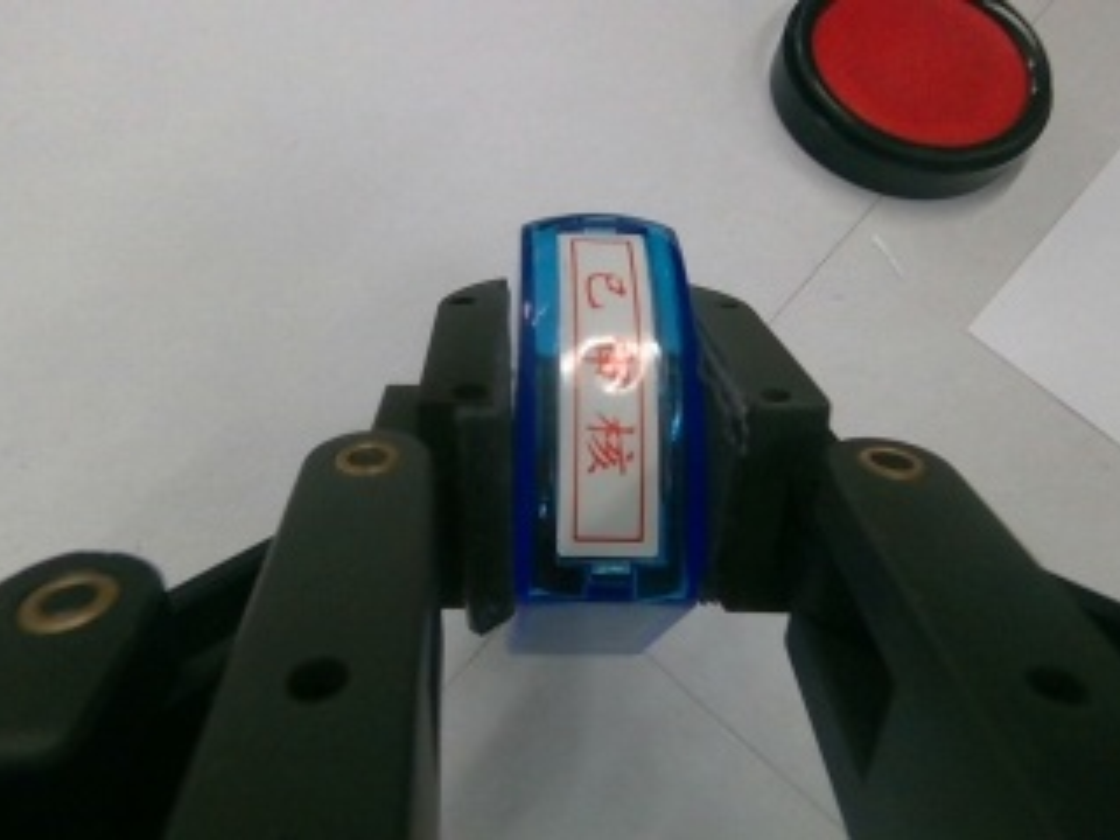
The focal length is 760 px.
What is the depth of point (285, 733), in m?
0.049
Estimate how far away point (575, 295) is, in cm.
10.2
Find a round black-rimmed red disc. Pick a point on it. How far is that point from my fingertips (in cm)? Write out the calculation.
Where the fingertips would meet: pixel (568, 387), depth ≈ 10.8 cm
Round black-rimmed red disc: pixel (908, 78), depth ≈ 18.9 cm
Ahead = object depth - fingertip depth = 18.9 - 10.8 = 8.1 cm
Right of the fingertips ≈ 8.9 cm
Down from the fingertips ≈ -8.1 cm
Total distance = √(ahead² + right² + down²) = √(8.1² + 8.9² + (-8.1)²) = 14.5 cm
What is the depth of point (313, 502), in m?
0.072
